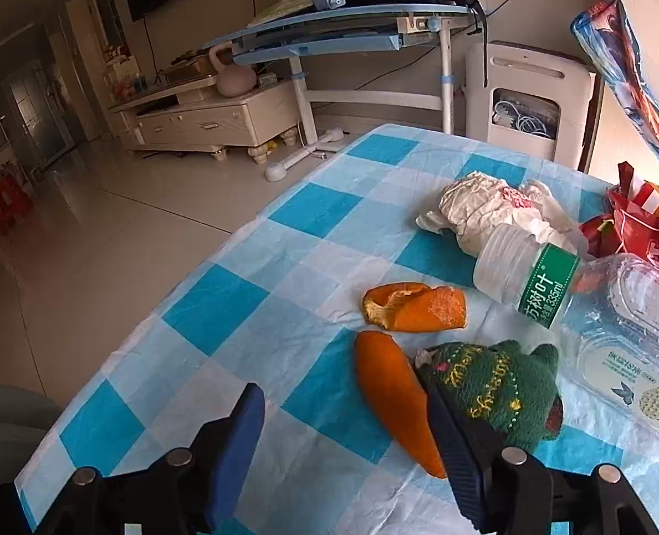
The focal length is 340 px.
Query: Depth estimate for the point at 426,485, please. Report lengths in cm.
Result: 11.5 cm
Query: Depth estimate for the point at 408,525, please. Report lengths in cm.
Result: 10.3 cm
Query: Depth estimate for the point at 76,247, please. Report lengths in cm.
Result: 133.6 cm
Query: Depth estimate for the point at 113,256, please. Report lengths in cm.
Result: 115.9 cm
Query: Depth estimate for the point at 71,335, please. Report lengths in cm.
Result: 88.8 cm
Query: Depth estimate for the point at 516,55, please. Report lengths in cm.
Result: 66.5 cm
